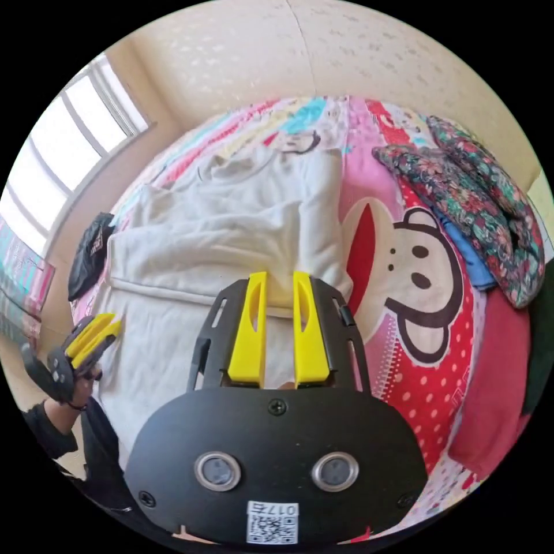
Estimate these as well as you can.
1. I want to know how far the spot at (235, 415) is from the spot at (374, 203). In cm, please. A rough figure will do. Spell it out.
twenty-five centimetres
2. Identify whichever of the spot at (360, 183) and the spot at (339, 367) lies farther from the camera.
the spot at (360, 183)
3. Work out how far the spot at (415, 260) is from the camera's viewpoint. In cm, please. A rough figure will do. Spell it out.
fourteen centimetres
